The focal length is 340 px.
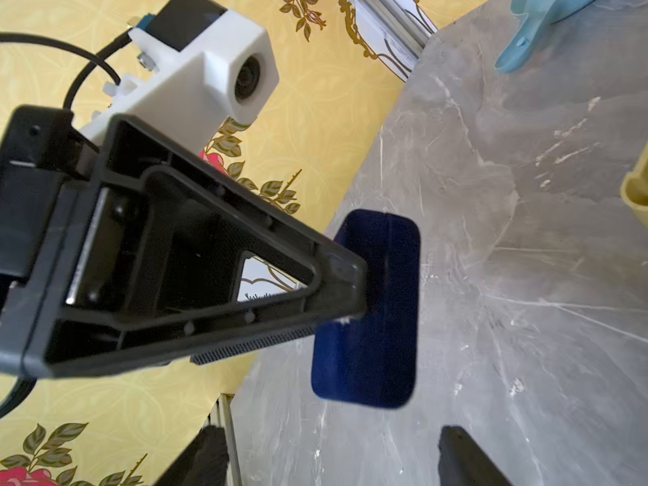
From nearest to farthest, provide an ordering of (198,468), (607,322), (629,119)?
(198,468) < (607,322) < (629,119)

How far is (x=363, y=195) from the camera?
53.3 centimetres

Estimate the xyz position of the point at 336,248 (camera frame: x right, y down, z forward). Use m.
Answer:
(0.004, 0.002, 0.101)

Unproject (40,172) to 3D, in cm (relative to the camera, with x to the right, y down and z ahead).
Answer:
(-7.7, -1.8, 9.3)

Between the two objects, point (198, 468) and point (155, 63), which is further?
point (155, 63)

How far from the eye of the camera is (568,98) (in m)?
0.289

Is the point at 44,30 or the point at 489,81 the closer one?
the point at 489,81

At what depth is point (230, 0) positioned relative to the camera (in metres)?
0.557

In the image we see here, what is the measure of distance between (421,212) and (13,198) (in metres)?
0.354

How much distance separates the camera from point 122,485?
1.960 feet

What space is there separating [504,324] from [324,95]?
1.694 ft

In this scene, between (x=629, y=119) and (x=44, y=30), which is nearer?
(x=629, y=119)

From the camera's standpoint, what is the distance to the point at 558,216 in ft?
0.801

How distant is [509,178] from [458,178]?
2.52 inches

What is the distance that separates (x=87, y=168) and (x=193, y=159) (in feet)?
0.107

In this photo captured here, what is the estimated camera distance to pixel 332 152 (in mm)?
653

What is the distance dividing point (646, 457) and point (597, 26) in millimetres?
322

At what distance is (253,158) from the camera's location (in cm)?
60.0

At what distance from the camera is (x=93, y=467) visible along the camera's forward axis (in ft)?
1.893

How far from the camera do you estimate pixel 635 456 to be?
154 mm

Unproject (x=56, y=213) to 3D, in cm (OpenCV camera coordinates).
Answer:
(-7.1, -0.7, 9.1)

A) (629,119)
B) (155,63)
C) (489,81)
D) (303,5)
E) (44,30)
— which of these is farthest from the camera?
(303,5)

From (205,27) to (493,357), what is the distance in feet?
0.808
